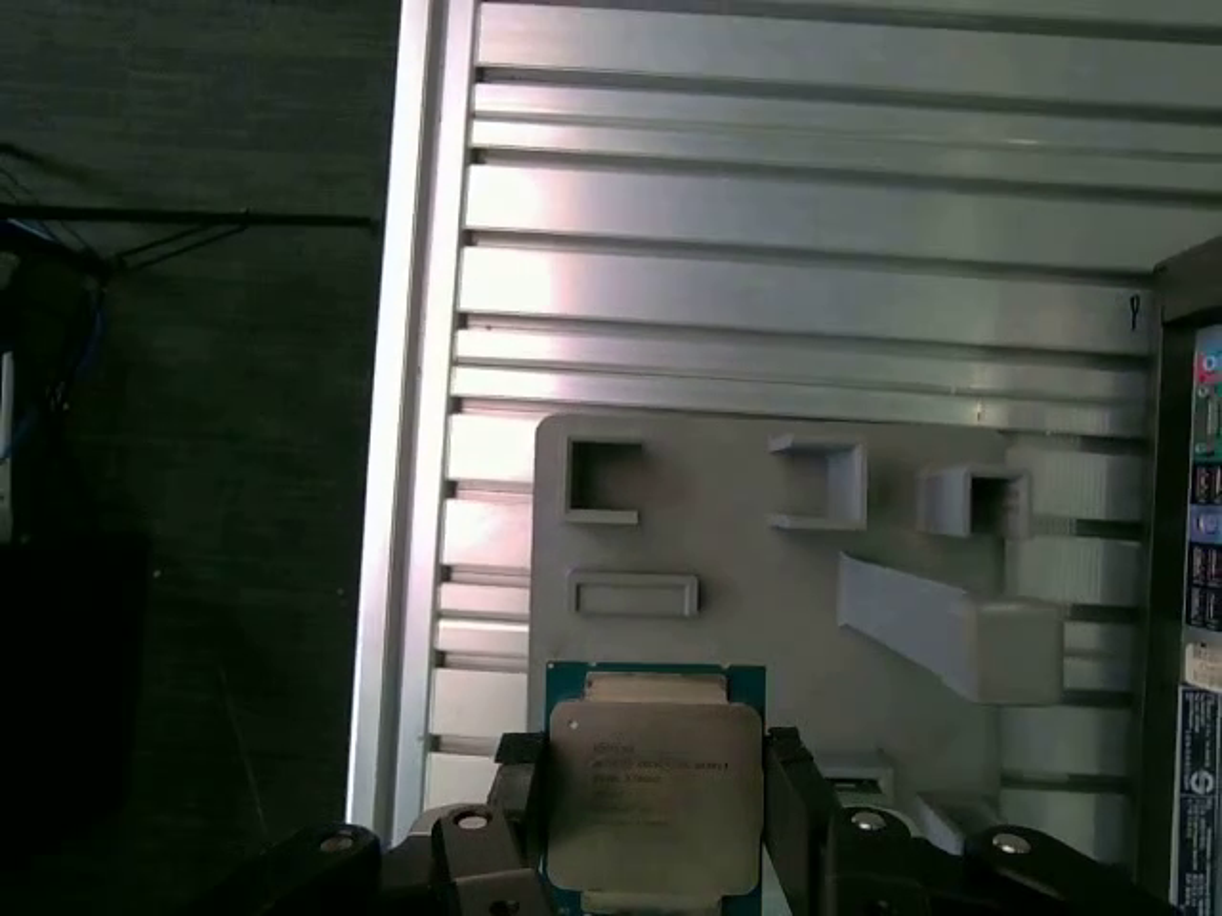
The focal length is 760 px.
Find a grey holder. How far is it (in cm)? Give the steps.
Location: (995, 649)
Edges: (939, 676), (960, 587)
Apparent size = sqrt((960 - 939)^2 + (676 - 587)^2) = 91 px
Real size: about 2.7 cm
Depth = focal length * real size / apparent size = 760 * 2.7 / 91 = 22.5 cm
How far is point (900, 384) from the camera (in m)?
0.357
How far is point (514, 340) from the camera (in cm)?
36.0
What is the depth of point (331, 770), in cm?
119.1
